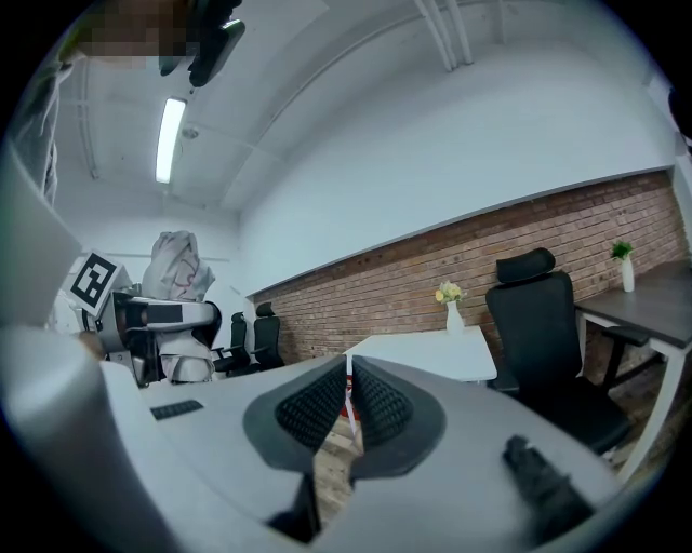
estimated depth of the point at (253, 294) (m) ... 2.56
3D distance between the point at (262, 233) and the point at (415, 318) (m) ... 2.32
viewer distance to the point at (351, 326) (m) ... 1.45
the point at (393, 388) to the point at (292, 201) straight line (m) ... 2.09
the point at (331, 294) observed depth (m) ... 1.61
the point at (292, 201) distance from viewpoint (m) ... 1.80
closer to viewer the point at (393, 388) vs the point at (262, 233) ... point at (393, 388)
